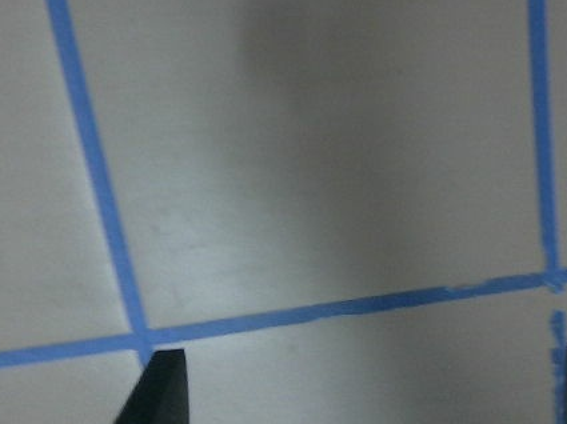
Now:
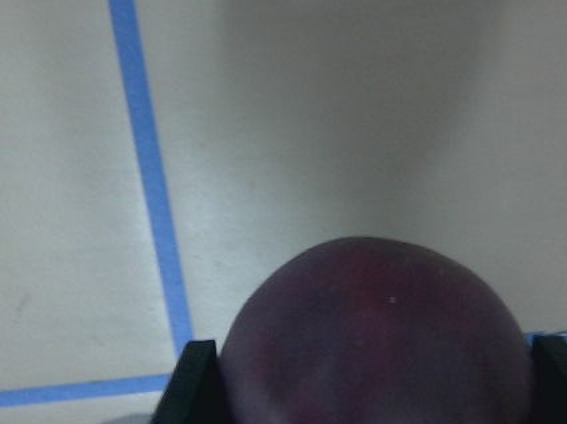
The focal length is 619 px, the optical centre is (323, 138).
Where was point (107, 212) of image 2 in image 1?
[55, 185]
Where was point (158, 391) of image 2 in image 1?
[109, 349]
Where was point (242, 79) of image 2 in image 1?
[163, 63]
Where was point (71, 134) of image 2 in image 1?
[21, 116]
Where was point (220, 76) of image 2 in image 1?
[145, 61]
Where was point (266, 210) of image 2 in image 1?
[192, 177]
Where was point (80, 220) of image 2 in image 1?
[33, 193]
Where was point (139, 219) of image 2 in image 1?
[83, 190]
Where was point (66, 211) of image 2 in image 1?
[20, 185]
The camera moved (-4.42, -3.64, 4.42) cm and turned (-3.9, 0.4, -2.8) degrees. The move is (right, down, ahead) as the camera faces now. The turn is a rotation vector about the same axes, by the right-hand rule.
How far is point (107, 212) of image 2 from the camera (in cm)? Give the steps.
Same point in image 1: (55, 185)
Lens distortion: small
Without the rotation = (55, 185) rotated by (3.9, -0.4, 2.8) degrees = (49, 130)
Disparity in y = 130 - 212 = -82 px
Pixels from centre = 130 - 138 = -8 px
Depth = (focal length * move down - pixels from centre * move ahead) / disparity = (619 * (-3.64) - (-8) * 4.42) / (-82) = (-2253.16 - (-35.36)) / (-82) = -2217.8 / (-82) = 27.0 cm
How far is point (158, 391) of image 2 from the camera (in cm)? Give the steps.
Same point in image 1: (109, 349)
Lens distortion: small
Without the rotation = (109, 349) rotated by (3.9, -0.4, 2.8) degrees = (100, 293)
Disparity in y = 293 - 391 = -98 px
Pixels from centre = 293 - 138 = 155 px
Depth = (focal length * move down - pixels from centre * move ahead) / disparity = (619 * (-3.64) - 155 * 4.42) / (-98) = (-2253.16 - 685.1) / (-98) = -2938.26 / (-98) = 30.0 cm
